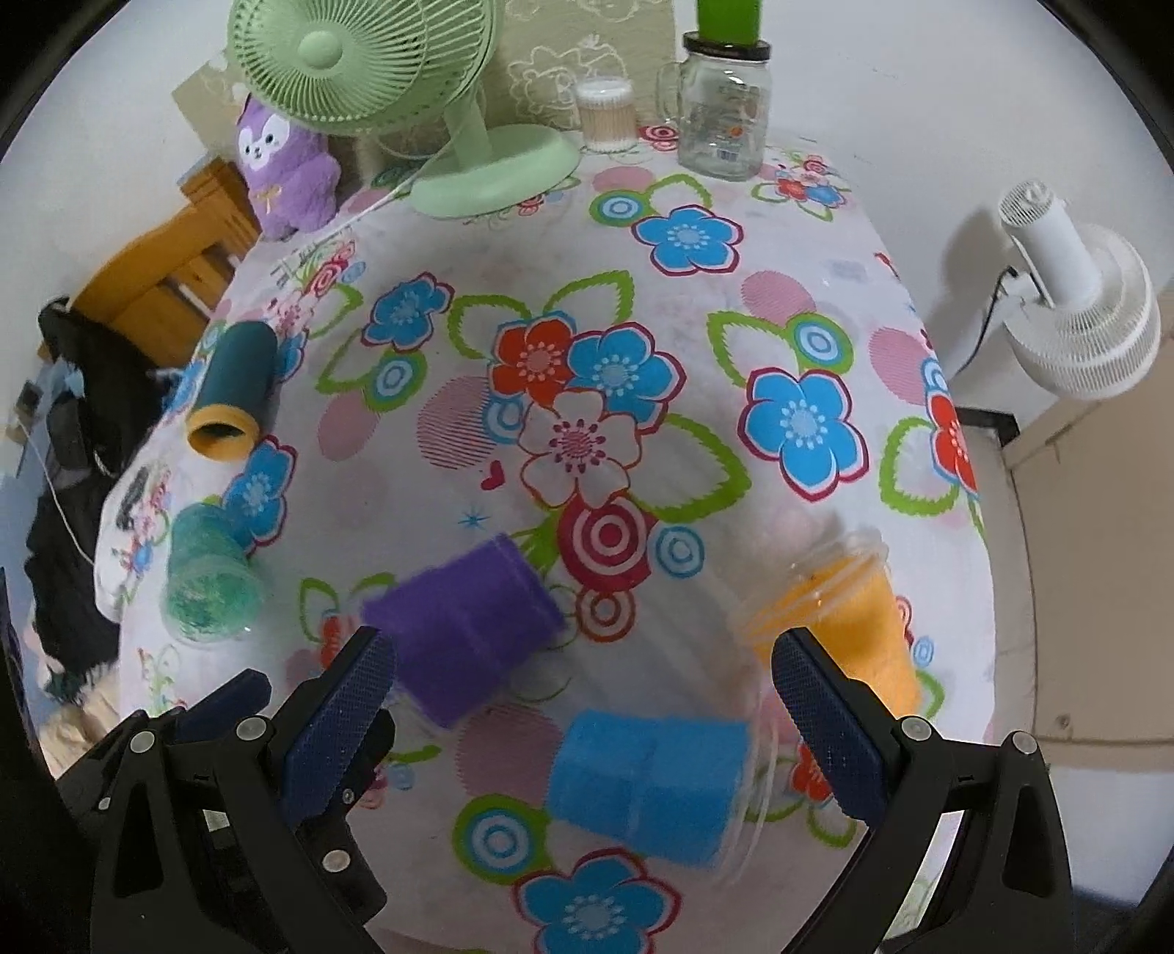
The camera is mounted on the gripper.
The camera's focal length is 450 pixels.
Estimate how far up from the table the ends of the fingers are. The tips are 9.0 centimetres up.
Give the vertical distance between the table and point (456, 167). Its height is 2.5 centimetres.
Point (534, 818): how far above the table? Its height is 0.0 centimetres.
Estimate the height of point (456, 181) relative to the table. It's 2.0 centimetres up.
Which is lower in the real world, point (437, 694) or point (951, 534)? It's point (951, 534).
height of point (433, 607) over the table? It's 6.1 centimetres up.
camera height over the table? It's 22.3 centimetres up.
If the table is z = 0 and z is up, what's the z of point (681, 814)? It's 6.4 centimetres up.
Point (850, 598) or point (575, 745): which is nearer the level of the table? It's point (575, 745).
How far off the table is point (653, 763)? It's 5.6 centimetres up.
